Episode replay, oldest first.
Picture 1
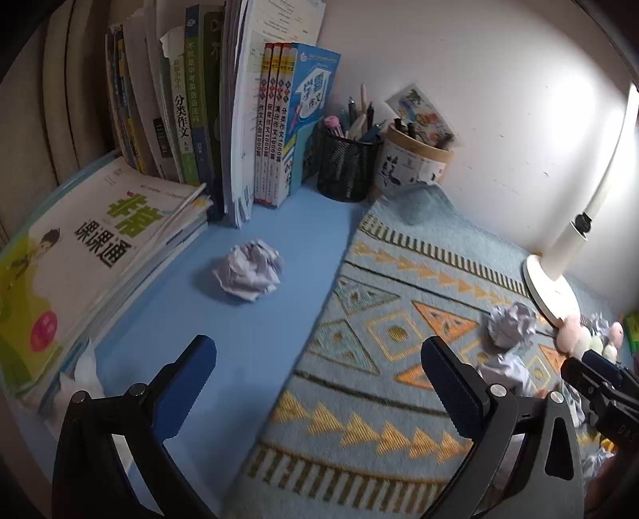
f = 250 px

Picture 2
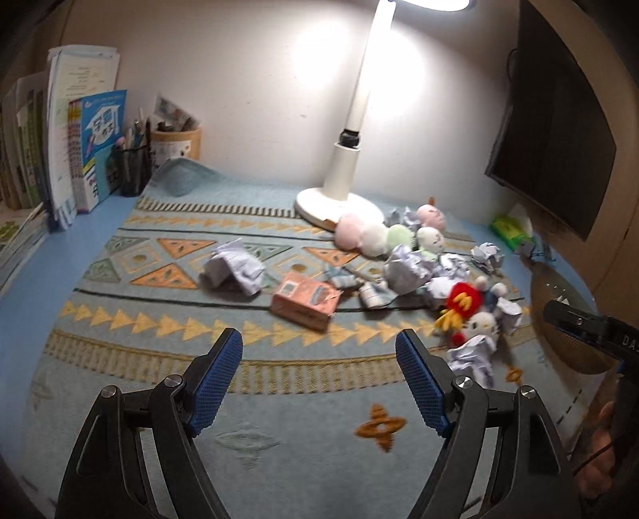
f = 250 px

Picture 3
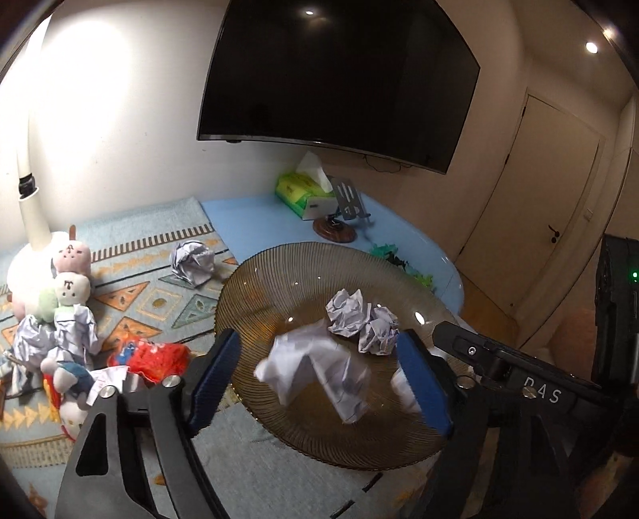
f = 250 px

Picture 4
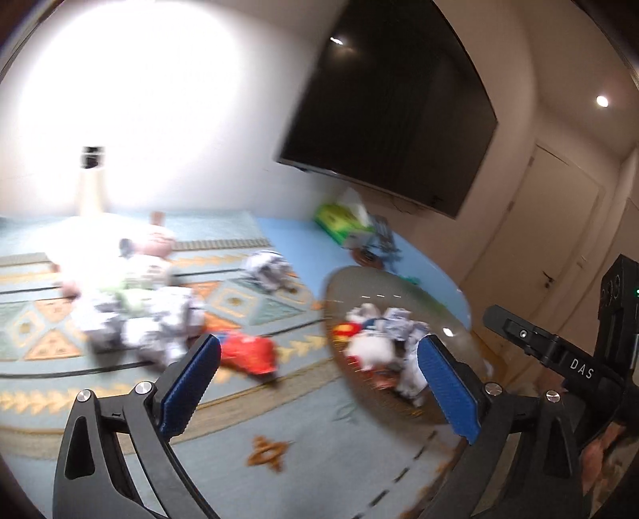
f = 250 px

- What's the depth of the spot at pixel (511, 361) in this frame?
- 172.1 centimetres
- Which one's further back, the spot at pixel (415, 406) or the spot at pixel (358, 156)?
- the spot at pixel (358, 156)
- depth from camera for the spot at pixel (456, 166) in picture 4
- 72.6 centimetres
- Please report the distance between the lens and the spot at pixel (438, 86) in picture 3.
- 51.4 centimetres
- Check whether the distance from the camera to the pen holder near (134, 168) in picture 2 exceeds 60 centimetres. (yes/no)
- no
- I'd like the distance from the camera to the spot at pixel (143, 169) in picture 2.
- 34.3 centimetres
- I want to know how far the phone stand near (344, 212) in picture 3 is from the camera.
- 44.5 centimetres
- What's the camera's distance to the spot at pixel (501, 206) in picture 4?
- 168.9 centimetres
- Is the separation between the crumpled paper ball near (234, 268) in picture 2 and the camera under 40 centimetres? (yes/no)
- yes
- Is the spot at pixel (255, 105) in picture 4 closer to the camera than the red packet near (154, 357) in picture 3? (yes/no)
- no
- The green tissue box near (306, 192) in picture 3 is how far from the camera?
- 49.3 centimetres
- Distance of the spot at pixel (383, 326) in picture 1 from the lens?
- 20.9 centimetres
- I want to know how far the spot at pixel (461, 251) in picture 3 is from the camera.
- 215.0 centimetres
